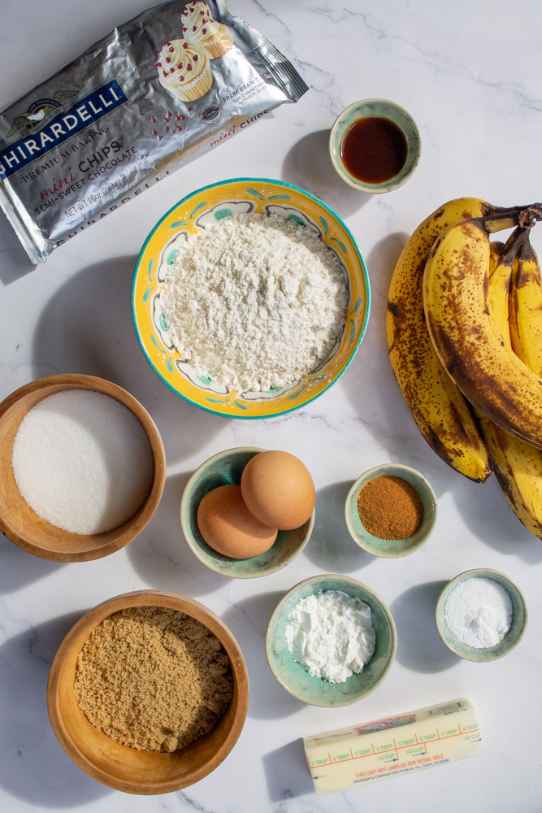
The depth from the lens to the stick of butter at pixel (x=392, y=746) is 44.4 centimeters.
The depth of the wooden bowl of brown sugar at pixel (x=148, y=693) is 42.7 centimeters.
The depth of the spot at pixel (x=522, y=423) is 40.0 centimeters.
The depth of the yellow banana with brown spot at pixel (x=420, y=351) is 44.4 centimeters.
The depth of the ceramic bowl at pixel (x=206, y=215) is 42.4 centimeters.
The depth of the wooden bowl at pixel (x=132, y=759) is 42.8 centimeters.
